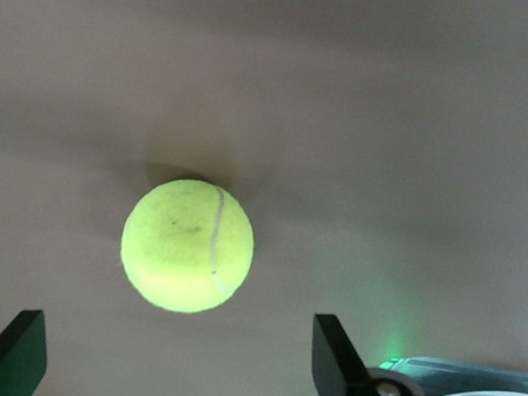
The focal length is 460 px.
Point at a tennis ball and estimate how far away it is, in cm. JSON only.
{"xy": [187, 241], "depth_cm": 20.6}
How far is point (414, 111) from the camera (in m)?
0.216
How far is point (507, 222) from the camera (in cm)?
25.7
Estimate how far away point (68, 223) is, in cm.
28.2
